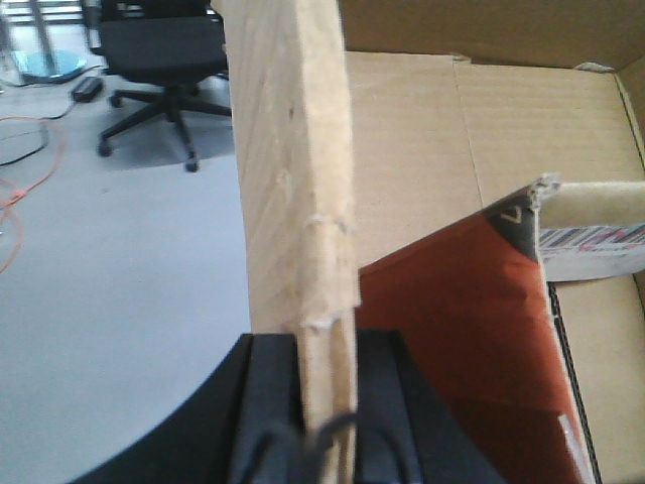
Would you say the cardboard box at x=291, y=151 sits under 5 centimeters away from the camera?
No

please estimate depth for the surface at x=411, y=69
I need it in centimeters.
34.4 centimeters

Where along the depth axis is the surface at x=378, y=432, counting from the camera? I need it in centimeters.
7.7 centimeters

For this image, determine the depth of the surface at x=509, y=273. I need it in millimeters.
155 millimeters

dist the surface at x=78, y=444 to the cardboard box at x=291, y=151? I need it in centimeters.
122.4 centimeters

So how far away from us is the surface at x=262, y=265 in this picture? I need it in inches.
6.0 inches

